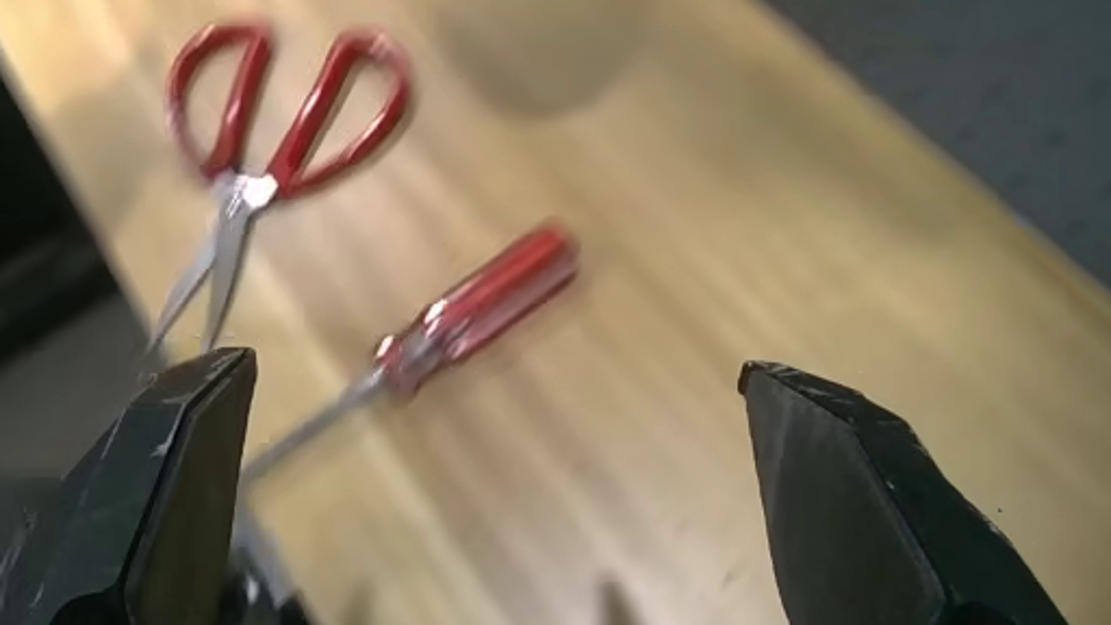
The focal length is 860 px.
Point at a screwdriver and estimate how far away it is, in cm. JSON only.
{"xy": [537, 268], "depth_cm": 32.1}
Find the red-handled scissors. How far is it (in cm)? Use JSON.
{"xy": [241, 192], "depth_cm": 36.4}
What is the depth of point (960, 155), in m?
0.321
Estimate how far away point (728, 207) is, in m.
0.334
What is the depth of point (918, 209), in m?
0.322
